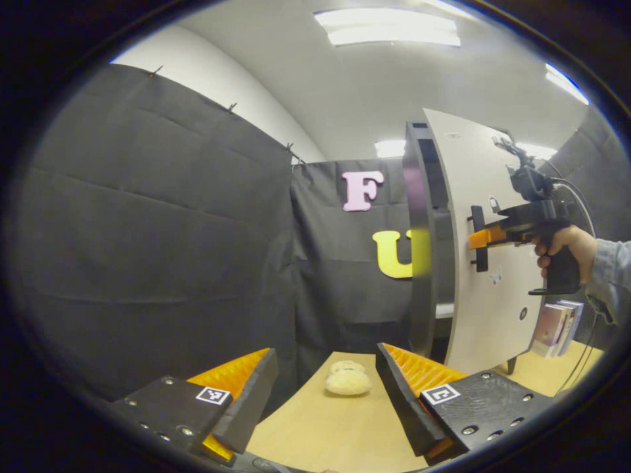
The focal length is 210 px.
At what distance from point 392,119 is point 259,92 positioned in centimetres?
171.1

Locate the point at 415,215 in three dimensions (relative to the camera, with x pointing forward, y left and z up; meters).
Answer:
(0.674, -0.350, 0.083)

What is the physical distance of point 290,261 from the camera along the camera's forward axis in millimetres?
1276

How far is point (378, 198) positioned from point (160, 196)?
4.036ft

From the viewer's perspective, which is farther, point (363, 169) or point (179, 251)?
point (363, 169)

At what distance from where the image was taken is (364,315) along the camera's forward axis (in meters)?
1.053

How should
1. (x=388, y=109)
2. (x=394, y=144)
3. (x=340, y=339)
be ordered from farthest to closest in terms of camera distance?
(x=394, y=144) → (x=388, y=109) → (x=340, y=339)

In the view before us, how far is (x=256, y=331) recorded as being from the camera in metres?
0.892

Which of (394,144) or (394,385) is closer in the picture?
(394,385)

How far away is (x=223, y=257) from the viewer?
32.68 inches

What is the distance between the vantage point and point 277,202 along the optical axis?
4.224ft

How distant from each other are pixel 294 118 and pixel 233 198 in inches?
82.07

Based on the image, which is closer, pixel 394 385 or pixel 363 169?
pixel 394 385

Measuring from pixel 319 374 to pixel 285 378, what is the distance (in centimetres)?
44.8

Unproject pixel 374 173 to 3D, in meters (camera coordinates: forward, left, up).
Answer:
(1.387, -0.413, 0.507)

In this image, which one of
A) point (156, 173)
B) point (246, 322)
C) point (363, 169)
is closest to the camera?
point (156, 173)

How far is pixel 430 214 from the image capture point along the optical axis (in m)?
0.491

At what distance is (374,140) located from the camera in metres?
2.828

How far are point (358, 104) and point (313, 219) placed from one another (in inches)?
74.59

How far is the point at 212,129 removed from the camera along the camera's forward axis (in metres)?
0.792

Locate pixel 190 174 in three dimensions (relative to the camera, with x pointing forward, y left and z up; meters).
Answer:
(0.701, 0.504, 0.281)

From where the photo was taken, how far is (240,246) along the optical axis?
3.083 feet

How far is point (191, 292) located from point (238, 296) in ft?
0.807
